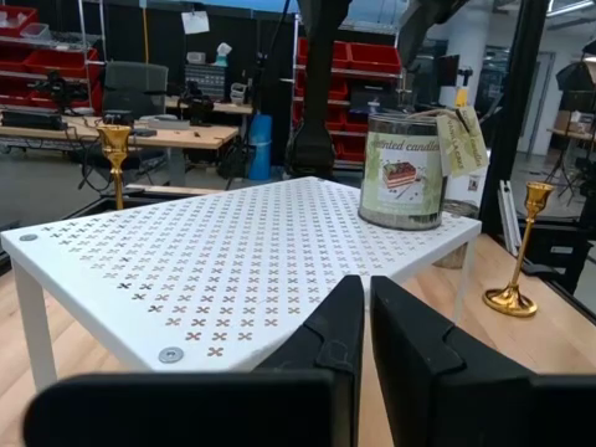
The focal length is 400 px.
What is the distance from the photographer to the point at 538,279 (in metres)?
0.573

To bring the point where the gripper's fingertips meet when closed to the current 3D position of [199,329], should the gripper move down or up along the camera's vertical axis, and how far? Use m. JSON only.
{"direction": "down", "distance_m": 0.028}

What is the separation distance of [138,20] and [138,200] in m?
3.201

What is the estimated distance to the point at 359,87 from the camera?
3252 millimetres

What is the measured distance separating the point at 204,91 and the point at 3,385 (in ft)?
10.603

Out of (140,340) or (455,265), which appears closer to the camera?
(140,340)

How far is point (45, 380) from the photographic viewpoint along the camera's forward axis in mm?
295

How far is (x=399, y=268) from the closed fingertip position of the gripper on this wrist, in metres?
0.159

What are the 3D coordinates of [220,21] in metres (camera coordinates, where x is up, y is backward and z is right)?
(1.674, -3.399, -0.637)

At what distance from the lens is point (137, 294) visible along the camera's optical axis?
0.213 meters

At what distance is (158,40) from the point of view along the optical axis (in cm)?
339.9

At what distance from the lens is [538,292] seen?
1.750 feet

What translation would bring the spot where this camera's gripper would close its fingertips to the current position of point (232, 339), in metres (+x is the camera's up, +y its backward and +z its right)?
(-0.031, -0.072, -0.048)

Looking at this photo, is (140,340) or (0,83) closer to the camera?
(140,340)

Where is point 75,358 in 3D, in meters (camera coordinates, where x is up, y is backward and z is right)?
(-0.122, -0.377, -0.201)

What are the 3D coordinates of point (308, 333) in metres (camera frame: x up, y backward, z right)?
(-0.020, -0.072, 0.002)

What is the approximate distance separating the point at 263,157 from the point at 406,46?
10.178 ft

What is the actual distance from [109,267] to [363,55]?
3317 millimetres

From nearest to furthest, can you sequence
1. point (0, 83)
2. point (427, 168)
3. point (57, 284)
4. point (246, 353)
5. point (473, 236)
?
point (246, 353), point (57, 284), point (427, 168), point (473, 236), point (0, 83)

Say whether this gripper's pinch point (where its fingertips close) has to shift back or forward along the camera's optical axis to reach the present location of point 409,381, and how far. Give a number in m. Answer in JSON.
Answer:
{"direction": "back", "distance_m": 0.040}

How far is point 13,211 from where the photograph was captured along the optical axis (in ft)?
9.320

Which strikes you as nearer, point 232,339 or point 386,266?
point 232,339

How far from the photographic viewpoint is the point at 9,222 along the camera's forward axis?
8.681ft

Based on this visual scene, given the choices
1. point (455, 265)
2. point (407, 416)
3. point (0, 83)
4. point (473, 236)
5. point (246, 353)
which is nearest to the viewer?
point (407, 416)

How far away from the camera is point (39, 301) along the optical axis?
11.30 inches

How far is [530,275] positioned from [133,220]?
0.559m

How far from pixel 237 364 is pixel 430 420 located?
12.0 cm
